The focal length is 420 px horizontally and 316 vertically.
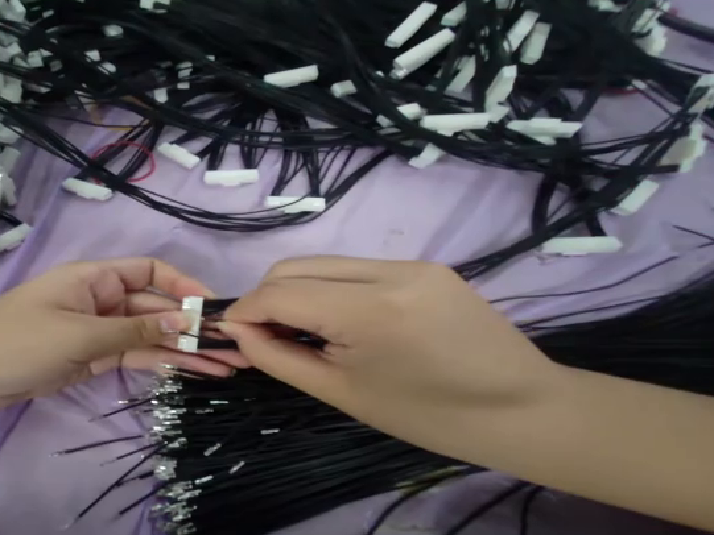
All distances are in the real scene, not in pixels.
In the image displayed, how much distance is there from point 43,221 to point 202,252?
0.098 meters

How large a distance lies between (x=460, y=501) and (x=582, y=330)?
0.118 meters

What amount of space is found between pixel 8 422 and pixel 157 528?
87 mm

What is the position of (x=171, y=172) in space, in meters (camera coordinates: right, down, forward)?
(-0.110, -0.082, 0.250)

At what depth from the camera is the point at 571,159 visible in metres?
0.332

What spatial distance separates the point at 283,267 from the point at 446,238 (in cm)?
13.6

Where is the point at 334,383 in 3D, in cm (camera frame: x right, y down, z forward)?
(-0.7, 5.2, 14.8)

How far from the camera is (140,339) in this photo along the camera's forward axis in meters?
0.147

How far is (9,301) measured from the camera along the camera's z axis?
4.73 inches

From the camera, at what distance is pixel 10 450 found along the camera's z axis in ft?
0.429

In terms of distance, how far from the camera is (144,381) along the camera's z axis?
17.2 cm

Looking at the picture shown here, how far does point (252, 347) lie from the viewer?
159 mm

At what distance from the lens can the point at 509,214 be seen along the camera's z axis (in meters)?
0.296

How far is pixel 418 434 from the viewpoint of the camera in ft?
0.468

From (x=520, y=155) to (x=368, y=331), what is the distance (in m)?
0.234

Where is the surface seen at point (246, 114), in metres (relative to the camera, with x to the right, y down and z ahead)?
(-0.073, -0.140, 0.296)

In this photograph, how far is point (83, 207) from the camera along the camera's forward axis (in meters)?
0.214
